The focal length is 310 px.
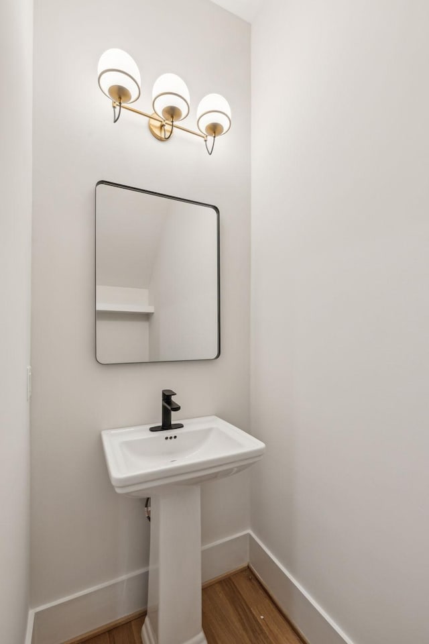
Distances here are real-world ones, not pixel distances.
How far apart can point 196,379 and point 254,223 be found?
0.87 metres

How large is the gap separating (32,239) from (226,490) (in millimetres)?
1456

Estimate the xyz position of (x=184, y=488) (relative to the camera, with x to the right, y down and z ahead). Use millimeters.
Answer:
(-108, 590, 1100)

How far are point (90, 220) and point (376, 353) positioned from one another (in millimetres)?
1189

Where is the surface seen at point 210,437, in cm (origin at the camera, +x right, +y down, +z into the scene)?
(-2, 52, 139)

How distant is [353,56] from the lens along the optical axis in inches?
41.9

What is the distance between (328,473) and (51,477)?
3.49 feet

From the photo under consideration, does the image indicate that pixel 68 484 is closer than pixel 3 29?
No

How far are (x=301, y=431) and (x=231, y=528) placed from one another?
74cm

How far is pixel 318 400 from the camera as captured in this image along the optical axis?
3.97 feet

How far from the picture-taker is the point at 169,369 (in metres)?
1.45

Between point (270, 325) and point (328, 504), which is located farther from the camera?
point (270, 325)

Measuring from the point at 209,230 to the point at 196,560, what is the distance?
1.41 metres

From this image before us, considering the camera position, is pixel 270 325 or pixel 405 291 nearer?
pixel 405 291

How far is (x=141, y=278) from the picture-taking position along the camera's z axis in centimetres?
138

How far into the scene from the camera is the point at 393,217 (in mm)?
930

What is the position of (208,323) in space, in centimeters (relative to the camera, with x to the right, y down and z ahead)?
(-3, 1, 154)

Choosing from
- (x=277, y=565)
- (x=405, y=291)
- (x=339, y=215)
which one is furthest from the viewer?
(x=277, y=565)

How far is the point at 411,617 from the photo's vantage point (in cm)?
87

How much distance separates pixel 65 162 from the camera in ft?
4.04

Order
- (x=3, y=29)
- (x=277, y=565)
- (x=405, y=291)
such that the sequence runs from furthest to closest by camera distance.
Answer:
(x=277, y=565) → (x=405, y=291) → (x=3, y=29)

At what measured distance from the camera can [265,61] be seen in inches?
61.4

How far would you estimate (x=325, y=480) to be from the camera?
1168 mm
